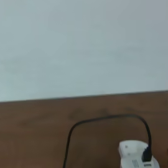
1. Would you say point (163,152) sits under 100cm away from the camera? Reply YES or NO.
YES
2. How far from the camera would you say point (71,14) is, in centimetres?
50.3cm from the camera.
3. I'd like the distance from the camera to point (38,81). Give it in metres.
Its depth is about 0.599m.
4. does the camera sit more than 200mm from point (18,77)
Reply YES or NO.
YES
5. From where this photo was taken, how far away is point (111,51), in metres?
That's 0.572m.
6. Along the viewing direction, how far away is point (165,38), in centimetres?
57.2cm, roughly.
